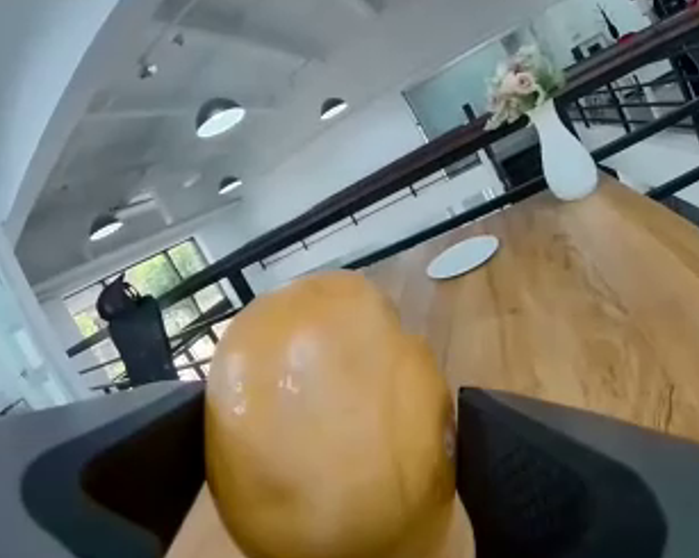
The distance from the camera to the plate at (463, 256) is 69 cm.
Seen from the camera, the spot at (51, 160) lies at a depth of 181 cm.
The range from the camera to the spot at (502, 83) is 58 cm.
Of the spot at (217, 3) and the spot at (533, 367), the more distant from the viewpoint is the spot at (217, 3).
The z-distance from the camera to the spot at (64, 89) is 129 cm.
